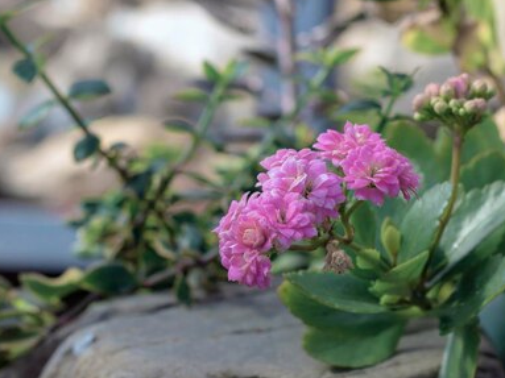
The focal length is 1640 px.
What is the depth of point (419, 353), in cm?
92.2
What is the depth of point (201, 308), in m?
1.021
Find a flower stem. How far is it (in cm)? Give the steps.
Location: (448, 207)
Opposite edges: (422, 298), (463, 133)
Span in the image = √((463 - 422)² + (298 - 133)²) = 170 px
Physical span ≈ 8.6 cm
Depth = focal length × physical span / span in the image = 1640 × 8.6 / 170 = 83.0 cm
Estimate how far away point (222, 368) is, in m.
0.900
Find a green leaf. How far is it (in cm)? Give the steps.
Location: (343, 331)
Opposite edges: (280, 297), (394, 351)
Span in the image = √((394 - 280)² + (351 - 297)²) = 126 px
Physical span ≈ 7.0 cm
Depth = focal length × physical span / span in the image = 1640 × 7.0 / 126 = 91.1 cm
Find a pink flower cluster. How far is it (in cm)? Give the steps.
Location: (309, 196)
Opposite edges: (219, 252), (388, 146)
Span in the image = √((388 - 219)² + (252 - 146)²) = 199 px
Physical span ≈ 9.6 cm
Depth = focal length × physical span / span in the image = 1640 × 9.6 / 199 = 79.1 cm
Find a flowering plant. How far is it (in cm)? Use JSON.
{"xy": [404, 231], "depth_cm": 88.4}
